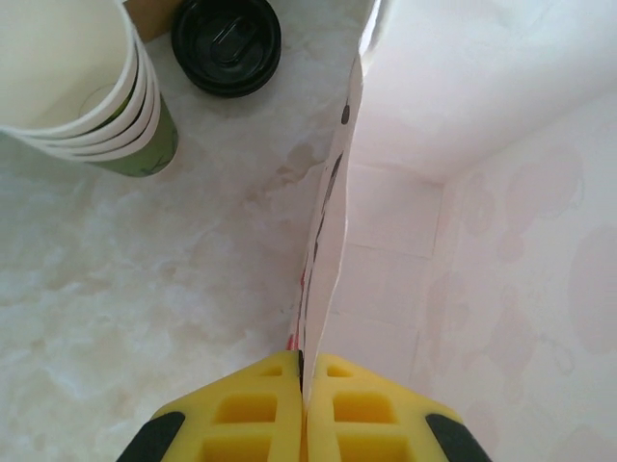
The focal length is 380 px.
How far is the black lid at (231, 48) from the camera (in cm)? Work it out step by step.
Physical span ≈ 8.7 cm
Opposite edges: (173, 48), (280, 48)
Span in the image = 280 - 173 = 107 px
Distance from the camera = focal length × physical span / span in the image = 380 × 8.7 / 107 = 30.9 cm
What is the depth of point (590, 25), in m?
0.15
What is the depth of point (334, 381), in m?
0.07
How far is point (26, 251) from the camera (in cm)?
31.7
